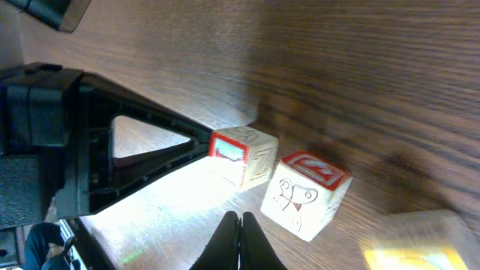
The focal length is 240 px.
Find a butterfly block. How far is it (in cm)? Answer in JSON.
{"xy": [309, 184], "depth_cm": 11.3}
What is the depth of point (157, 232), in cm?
27.6
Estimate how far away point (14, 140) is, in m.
0.086
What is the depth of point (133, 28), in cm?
25.8
